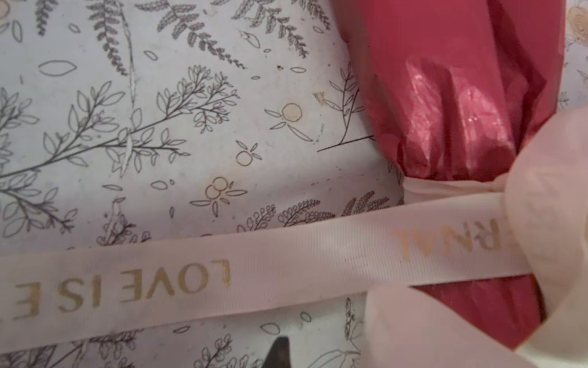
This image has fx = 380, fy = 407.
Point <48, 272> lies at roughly 13 cm from the camera.
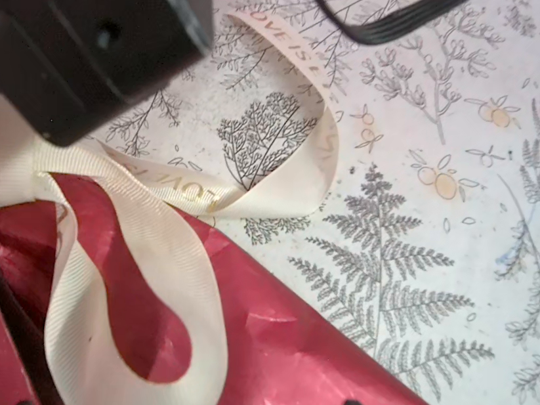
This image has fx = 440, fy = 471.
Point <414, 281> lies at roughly 21 cm from the camera.
